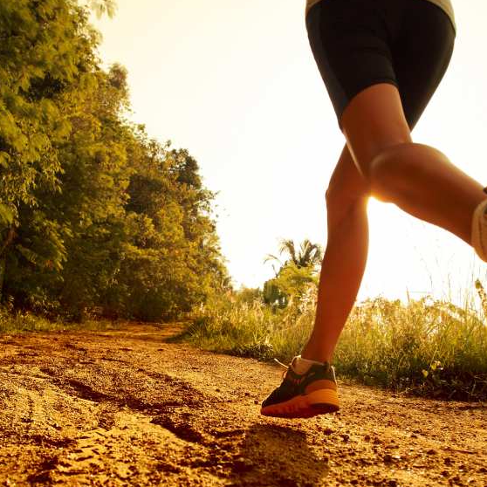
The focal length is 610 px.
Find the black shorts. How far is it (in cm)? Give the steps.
Pixel: (380, 44)
Edge pixels: (305, 27), (447, 61)
Apparent span = sqrt((447 - 305)**2 + (61 - 27)**2) = 146 px
True span ~ 33.0 cm
Distance = focal length * true span / apparent span = 610 * 33.0 / 146 = 137.9 cm
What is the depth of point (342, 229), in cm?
152.1
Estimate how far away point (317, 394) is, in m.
1.402
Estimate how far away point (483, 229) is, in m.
1.067
